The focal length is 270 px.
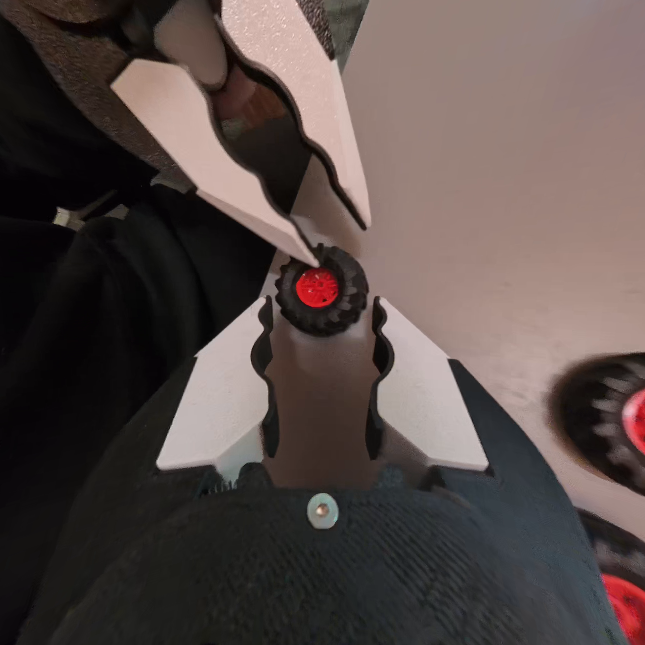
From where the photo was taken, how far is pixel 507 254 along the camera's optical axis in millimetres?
148

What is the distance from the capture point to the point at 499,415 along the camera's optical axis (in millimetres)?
72

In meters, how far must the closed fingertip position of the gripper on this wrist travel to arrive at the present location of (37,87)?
0.223

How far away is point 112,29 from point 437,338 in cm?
18.7

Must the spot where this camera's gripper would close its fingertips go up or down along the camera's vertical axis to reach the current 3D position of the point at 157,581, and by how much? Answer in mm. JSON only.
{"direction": "down", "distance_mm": 54}

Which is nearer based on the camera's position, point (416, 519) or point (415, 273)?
point (416, 519)

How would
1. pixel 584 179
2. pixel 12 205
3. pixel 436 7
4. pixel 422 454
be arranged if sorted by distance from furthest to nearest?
pixel 12 205 > pixel 436 7 > pixel 584 179 > pixel 422 454

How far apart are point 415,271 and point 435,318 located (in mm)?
32

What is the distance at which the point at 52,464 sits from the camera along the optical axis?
0.166 meters

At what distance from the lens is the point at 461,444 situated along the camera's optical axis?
65 mm

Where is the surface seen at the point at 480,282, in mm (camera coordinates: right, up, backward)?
(88, 22, -150)

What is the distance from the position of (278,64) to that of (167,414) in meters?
0.125

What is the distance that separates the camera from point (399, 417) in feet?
0.234

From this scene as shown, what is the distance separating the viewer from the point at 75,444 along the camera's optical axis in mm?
176

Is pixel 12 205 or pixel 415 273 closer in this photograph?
pixel 415 273

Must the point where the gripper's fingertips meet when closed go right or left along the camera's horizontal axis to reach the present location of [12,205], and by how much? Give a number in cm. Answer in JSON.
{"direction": "left", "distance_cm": 27.6}

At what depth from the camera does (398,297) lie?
0.166m

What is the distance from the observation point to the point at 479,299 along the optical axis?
5.87 inches

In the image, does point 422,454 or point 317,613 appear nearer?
point 317,613

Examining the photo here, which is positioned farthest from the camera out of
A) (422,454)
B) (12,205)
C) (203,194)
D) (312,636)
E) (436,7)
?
(12,205)

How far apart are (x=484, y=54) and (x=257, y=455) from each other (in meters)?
0.259

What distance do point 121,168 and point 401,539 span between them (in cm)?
31.7

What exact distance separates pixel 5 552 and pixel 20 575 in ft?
0.054

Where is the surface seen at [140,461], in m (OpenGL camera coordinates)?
(-0.041, -0.031, -0.061)

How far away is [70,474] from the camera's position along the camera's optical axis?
17.1cm

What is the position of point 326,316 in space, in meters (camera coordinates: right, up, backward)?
(0.002, 0.003, -0.156)

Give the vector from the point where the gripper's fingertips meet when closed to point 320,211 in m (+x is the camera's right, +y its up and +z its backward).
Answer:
(-0.001, 0.067, -0.046)
